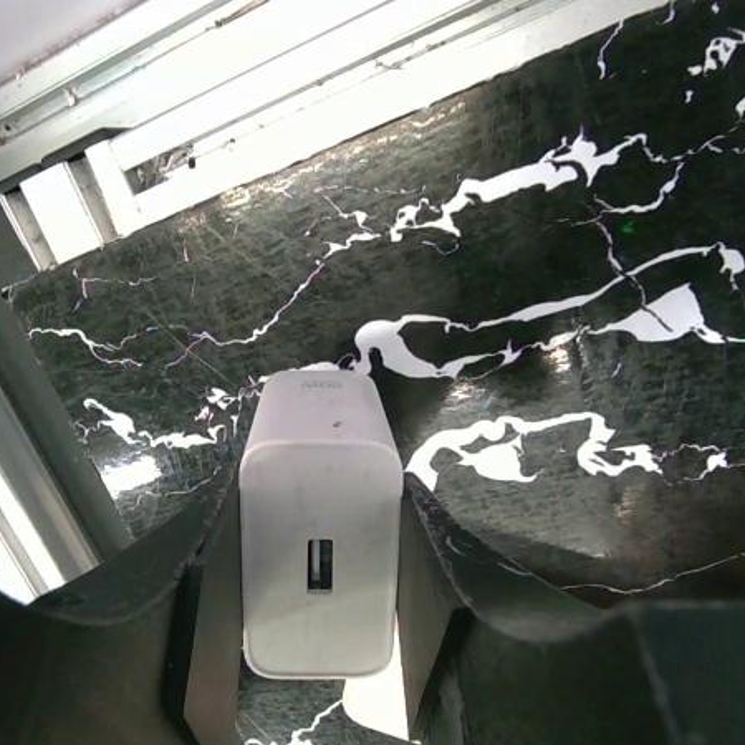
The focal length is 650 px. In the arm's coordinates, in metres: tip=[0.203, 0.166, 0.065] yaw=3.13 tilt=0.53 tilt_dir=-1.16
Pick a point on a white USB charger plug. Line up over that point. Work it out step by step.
White USB charger plug: at (320, 547)
Where the gripper would land: (326, 487)
Gap right in the picture ≈ 0.004 m
Gap up in the picture ≈ -0.002 m
Picture right, in the arm's axes = (cos(yaw), sin(yaw)) = (cos(3.13), sin(3.13)) = (-1.000, 0.012)
Picture up, in the arm's axes = (-sin(yaw), cos(yaw)) = (-0.012, -1.000)
Move = gap right · picture right + gap up · picture up = 0.004 · (-1.000, 0.012) + (-0.002) · (-0.012, -1.000) = (-0.004, 0.002) m
Goal = tip + move = (0.203, 0.166) + (-0.004, 0.002) = (0.199, 0.168) m
Length of the move = √((-0.004)² + 0.002²) = 0.004 m
Lined up before the move (within 0.02 m)? 0.004 < 0.02, so yes
